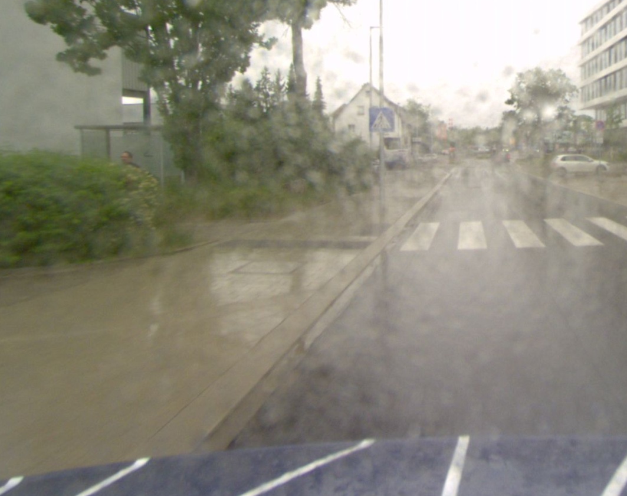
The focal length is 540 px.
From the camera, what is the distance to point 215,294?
7.30m

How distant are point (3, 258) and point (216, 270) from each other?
247 cm

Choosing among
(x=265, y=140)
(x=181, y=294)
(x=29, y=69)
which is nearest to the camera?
(x=181, y=294)

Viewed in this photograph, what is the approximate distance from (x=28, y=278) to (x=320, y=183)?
1239 cm

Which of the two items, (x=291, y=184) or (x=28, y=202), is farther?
(x=291, y=184)

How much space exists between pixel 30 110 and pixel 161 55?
638 cm

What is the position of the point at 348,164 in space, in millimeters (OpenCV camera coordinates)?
(1538, -3337, 21829)

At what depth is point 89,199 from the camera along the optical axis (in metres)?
8.37

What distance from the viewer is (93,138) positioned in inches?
755

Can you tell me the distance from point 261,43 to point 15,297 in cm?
1133

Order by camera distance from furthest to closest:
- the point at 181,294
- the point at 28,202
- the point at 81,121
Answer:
the point at 81,121 > the point at 28,202 > the point at 181,294

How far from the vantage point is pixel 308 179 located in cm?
2266

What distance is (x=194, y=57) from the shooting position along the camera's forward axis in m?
14.3

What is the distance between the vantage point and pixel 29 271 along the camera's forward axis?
844 cm

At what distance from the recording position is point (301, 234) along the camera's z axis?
12.2 meters

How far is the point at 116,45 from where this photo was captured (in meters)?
15.0

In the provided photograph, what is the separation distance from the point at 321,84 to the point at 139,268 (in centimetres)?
7522

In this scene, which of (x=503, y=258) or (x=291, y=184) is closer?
(x=503, y=258)

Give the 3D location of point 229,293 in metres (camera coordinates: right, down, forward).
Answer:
(-0.92, 0.52, 7.36)

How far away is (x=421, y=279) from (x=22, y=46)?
640 inches

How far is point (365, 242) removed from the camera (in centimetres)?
1073

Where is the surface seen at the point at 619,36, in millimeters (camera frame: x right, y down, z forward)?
(43901, -30198, 66387)

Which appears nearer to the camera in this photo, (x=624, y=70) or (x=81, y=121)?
(x=81, y=121)
